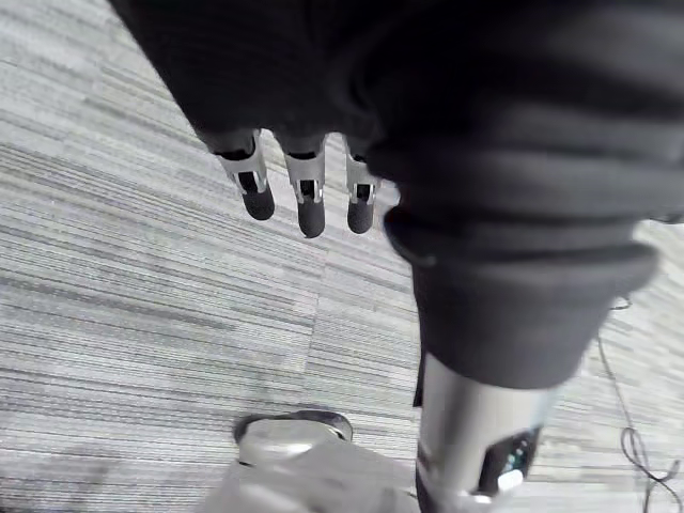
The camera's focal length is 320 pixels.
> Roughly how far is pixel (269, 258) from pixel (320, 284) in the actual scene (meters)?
0.113 meters.
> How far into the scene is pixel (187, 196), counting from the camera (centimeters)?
57.3 centimeters.
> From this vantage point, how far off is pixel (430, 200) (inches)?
2.7 inches.
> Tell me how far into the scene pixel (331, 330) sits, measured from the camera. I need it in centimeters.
65.1 centimeters.
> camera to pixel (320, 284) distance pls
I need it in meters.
0.658 meters.
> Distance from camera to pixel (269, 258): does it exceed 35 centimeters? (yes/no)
Yes.
